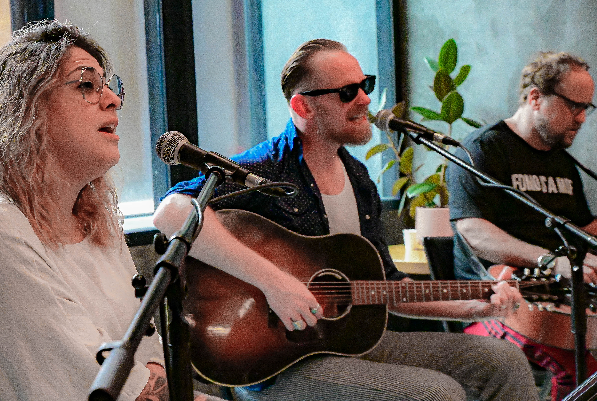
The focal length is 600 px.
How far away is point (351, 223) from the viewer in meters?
2.11

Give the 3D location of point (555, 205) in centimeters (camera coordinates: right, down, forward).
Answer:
(118, 2, 281)

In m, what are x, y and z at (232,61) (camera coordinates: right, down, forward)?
(-0.37, -0.77, 3.31)

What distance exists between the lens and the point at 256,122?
3464mm

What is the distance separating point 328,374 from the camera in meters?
1.66

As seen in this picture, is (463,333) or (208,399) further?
(463,333)

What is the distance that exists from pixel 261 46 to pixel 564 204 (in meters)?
1.85

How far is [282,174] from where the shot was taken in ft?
6.53

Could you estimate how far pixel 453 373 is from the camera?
1863 mm

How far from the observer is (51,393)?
102cm

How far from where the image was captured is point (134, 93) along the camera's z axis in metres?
2.76

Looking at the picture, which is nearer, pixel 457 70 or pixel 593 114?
pixel 593 114

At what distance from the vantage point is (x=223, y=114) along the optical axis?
10.7 ft

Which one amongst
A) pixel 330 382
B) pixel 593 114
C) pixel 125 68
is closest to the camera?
pixel 330 382

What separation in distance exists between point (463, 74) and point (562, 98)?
3.09 feet

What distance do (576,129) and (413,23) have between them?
1.70m

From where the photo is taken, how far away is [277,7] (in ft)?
12.0

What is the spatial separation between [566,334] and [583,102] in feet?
3.73

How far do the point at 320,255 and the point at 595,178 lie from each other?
4.20 ft

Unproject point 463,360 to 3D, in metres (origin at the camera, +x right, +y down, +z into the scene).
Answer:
(0.51, 0.49, 1.86)

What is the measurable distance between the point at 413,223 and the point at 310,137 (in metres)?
2.13

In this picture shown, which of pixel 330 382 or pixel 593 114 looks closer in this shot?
pixel 330 382

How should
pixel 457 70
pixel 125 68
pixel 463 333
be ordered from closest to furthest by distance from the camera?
pixel 463 333
pixel 125 68
pixel 457 70
